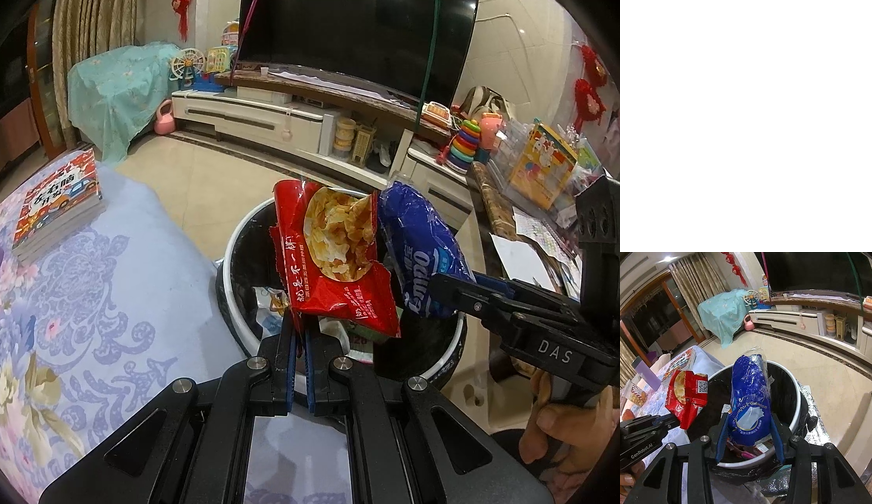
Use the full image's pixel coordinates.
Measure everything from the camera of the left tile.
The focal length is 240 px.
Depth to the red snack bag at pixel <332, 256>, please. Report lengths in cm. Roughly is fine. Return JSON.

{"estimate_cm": 10}

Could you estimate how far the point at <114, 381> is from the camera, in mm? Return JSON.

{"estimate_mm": 111}

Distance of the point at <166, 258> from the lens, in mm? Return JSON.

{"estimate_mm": 186}

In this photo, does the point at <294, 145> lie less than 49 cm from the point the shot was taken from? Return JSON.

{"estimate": false}

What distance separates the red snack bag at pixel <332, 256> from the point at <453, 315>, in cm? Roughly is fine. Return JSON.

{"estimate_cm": 14}

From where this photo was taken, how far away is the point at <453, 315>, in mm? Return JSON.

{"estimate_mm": 169}

